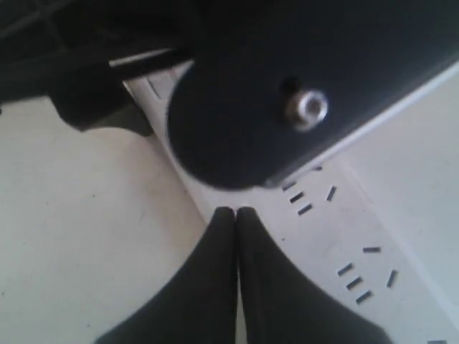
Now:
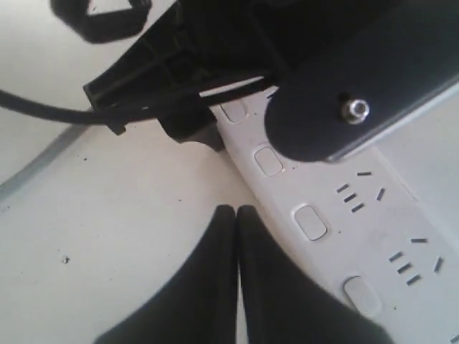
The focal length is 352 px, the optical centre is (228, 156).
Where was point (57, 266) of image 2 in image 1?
out of view
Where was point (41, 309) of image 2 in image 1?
out of view
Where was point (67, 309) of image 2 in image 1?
out of view
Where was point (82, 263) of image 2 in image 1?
out of view
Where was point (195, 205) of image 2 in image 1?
[115, 201]
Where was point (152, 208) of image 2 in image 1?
[61, 205]
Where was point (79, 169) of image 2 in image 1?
out of view
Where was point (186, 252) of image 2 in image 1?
[101, 259]
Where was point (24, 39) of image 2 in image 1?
out of view
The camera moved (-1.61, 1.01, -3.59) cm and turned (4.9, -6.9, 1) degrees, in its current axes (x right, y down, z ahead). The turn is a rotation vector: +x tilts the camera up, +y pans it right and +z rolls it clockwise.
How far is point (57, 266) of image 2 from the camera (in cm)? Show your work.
Same point in image 1: out of view, so can't triangulate
Depth by eye ≈ 22.9 cm
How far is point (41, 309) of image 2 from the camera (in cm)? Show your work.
Same point in image 1: out of view, so can't triangulate
Depth by eye ≈ 22.0 cm
